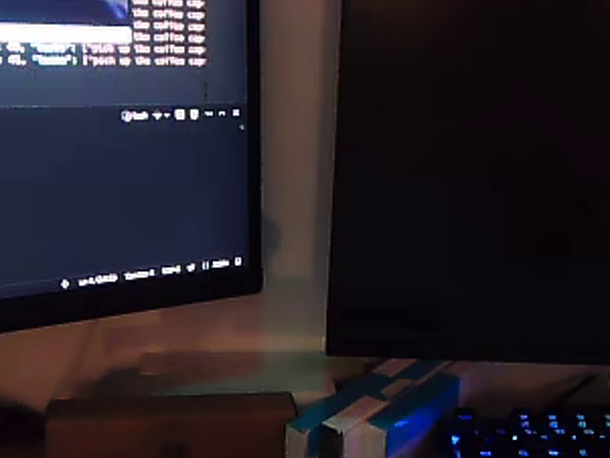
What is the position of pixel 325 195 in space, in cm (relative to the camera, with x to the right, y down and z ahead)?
(1.4, -2.2, 61.0)

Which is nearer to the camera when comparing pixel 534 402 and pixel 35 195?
pixel 35 195

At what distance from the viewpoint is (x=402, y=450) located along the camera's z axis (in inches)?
22.51

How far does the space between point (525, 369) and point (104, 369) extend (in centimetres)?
30.6

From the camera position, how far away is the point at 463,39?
463 millimetres

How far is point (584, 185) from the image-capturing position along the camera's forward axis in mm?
479

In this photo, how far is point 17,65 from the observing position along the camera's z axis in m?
0.459

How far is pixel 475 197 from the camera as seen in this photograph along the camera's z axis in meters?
0.484

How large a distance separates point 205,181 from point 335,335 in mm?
115

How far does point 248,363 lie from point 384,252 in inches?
7.52

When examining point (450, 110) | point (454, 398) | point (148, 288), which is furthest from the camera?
point (454, 398)

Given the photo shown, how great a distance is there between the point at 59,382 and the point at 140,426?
0.125 meters

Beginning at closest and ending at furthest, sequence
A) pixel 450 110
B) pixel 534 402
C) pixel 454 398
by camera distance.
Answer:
pixel 450 110 < pixel 454 398 < pixel 534 402

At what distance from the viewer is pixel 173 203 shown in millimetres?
521

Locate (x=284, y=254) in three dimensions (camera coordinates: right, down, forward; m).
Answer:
(-0.014, 0.017, 0.622)

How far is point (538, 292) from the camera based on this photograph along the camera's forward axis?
1.629ft

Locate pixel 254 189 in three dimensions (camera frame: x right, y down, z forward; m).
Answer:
(-0.030, -0.023, 0.553)

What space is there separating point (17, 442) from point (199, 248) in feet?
0.705

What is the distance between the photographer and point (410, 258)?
19.50 inches

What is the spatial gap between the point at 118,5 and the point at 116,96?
0.045m

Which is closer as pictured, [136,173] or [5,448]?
[136,173]

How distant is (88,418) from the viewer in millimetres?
546
